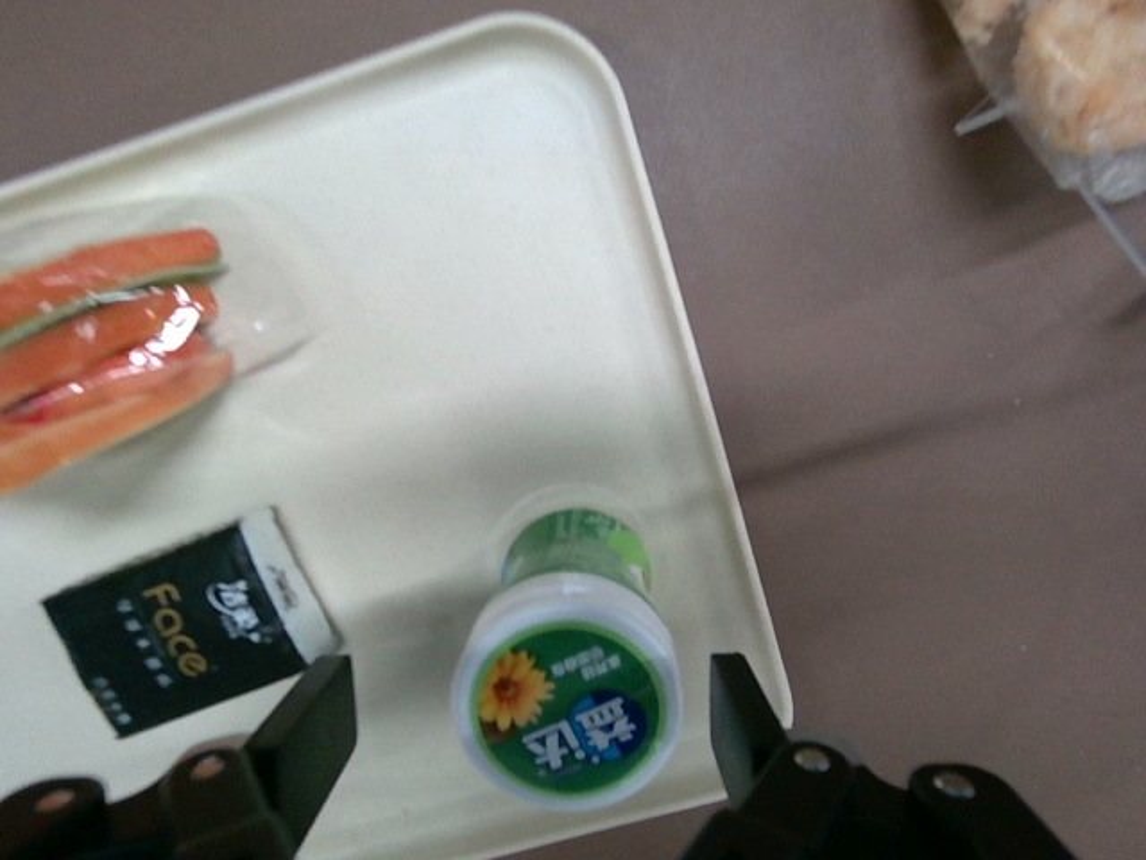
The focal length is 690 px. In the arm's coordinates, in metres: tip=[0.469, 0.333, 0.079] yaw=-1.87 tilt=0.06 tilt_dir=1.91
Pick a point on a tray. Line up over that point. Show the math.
Tray: pixel (452, 180)
Where the gripper would land: (538, 662)
Error right in the image ≈ -0.033 m
Error up in the image ≈ 0.122 m
Image right, in the arm's axes = (cos(yaw), sin(yaw)) = (cos(-1.87), sin(-1.87)) = (-0.295, -0.956)
Image up, in the arm's axes = (-sin(yaw), cos(yaw)) = (0.956, -0.295)
Move = error right × image right + error up × image up = -0.033 × (-0.295, -0.956) + 0.122 × (0.956, -0.295) = (0.126, -0.004) m
New position = tip + move = (0.469, 0.333) + (0.126, -0.004) = (0.595, 0.329) m
Distance to move = √(0.126² + (-0.004)²) = 0.126 m
Lined up to begin with (within 0.02 m)? 0.126 ≥ 0.02, so no
